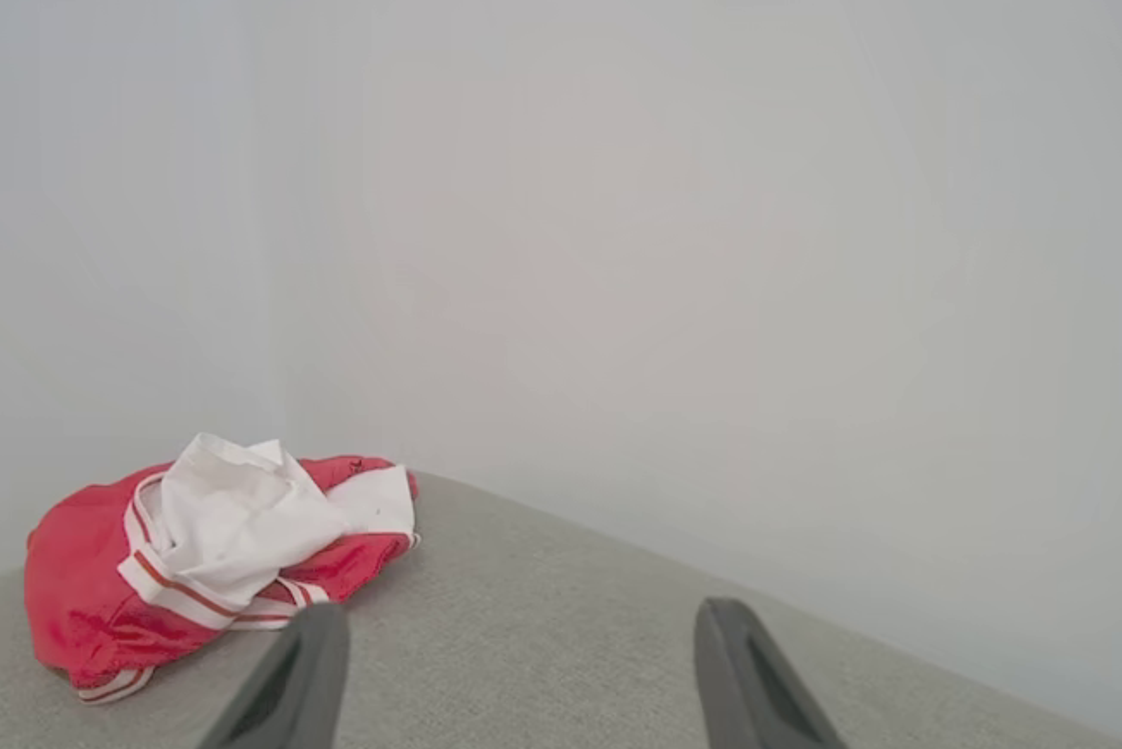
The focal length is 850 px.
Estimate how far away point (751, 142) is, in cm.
52.7
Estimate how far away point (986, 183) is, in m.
0.45
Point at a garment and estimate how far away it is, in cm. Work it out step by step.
Location: (241, 534)
Edge pixels: (177, 460), (251, 627)
Apparent size = √((251 - 177)² + (627 - 460)²) = 183 px
Physical size ≈ 9.8 cm
Depth = focal length · physical size / apparent size = 850 · 9.8 / 183 = 45.5 cm
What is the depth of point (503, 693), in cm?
37.8
